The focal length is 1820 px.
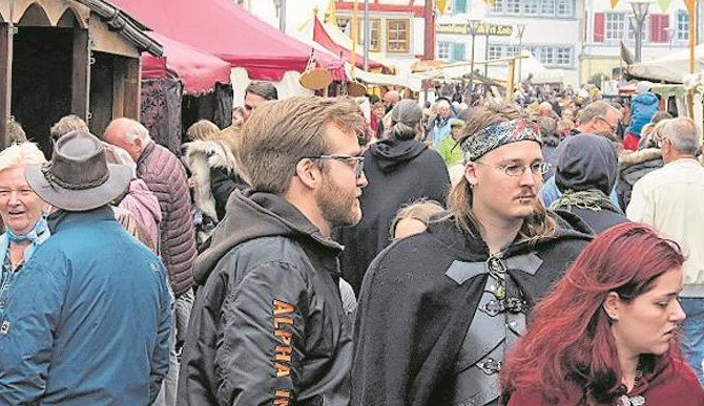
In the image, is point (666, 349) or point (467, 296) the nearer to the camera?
point (666, 349)

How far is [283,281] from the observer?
14.2 feet

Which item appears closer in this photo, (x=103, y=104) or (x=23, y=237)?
(x=23, y=237)

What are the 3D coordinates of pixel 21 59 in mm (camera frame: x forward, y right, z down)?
(14631, -2644, -1153)

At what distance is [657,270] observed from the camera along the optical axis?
3895 mm

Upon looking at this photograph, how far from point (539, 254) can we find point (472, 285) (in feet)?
0.79

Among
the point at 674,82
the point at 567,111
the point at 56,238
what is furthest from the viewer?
the point at 567,111

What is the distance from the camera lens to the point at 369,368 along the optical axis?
15.7 feet

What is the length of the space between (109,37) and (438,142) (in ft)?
29.7

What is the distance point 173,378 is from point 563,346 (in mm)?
7090

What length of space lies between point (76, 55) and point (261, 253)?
921 centimetres

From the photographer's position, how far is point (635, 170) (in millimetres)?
12865

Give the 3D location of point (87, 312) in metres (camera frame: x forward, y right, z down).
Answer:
(5.82, -0.84, 0.35)

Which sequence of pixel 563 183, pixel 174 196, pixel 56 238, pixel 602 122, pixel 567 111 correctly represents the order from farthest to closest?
1. pixel 567 111
2. pixel 602 122
3. pixel 174 196
4. pixel 563 183
5. pixel 56 238

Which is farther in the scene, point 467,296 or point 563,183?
point 563,183

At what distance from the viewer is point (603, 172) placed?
8.18 meters

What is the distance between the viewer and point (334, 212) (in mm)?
4623

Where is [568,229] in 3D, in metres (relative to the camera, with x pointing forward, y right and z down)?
(5.10, 0.61, 0.07)

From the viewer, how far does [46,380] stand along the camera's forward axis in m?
5.76

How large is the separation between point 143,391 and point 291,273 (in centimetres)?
172

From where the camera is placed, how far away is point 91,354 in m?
5.82

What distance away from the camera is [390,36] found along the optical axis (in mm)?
75193

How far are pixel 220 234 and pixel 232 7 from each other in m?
15.7
